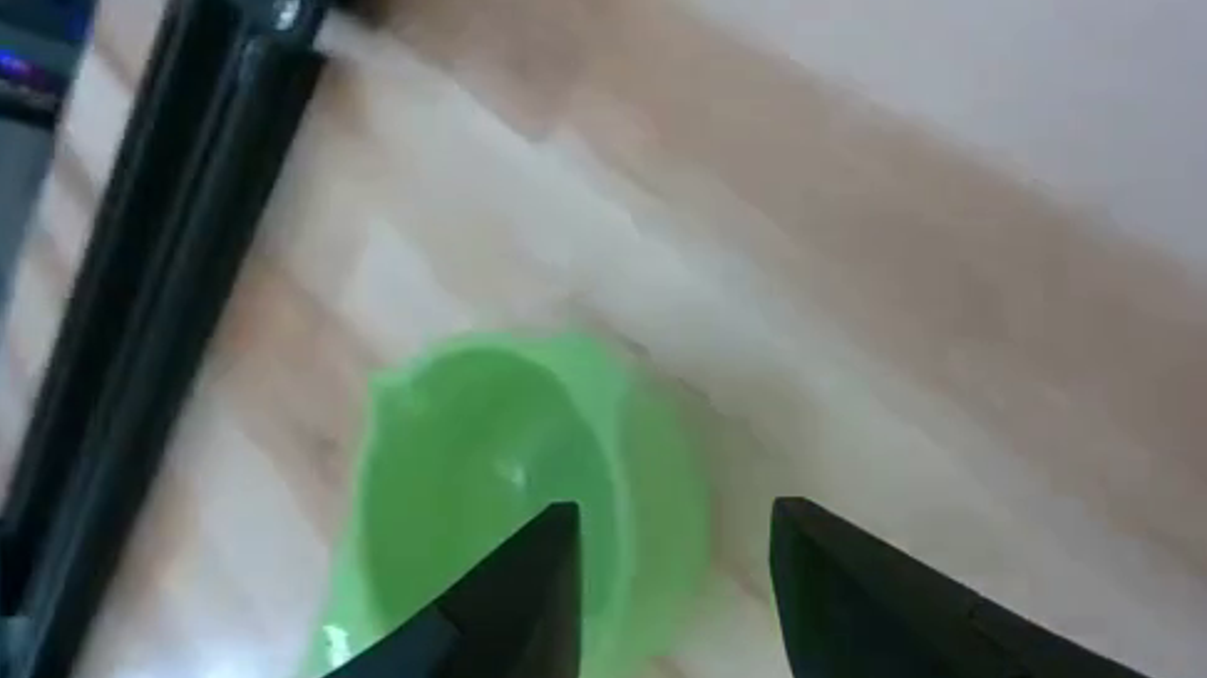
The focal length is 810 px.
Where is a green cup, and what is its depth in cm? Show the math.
Location: (522, 423)
Edges: (352, 501), (707, 521)
Span in pixels = √((707 - 352)² + (521 - 501)²) = 356 px
Real span ≈ 7.8 cm
Depth = focal length · real span / span in pixels = 810 · 7.8 / 356 = 17.7 cm
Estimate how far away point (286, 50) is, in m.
0.253
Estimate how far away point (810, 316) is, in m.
0.152
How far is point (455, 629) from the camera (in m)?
0.069
